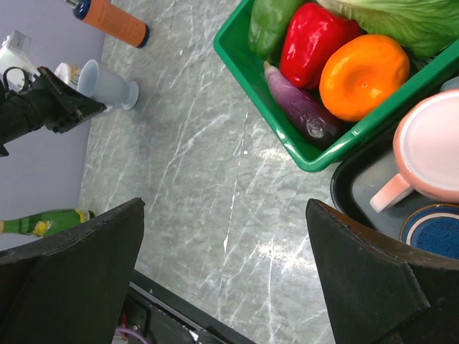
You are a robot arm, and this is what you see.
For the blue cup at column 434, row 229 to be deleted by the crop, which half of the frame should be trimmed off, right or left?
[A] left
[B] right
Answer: [B] right
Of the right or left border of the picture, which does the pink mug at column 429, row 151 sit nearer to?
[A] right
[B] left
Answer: [A] right
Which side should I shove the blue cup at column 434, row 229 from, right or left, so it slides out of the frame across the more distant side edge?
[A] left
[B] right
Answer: [B] right
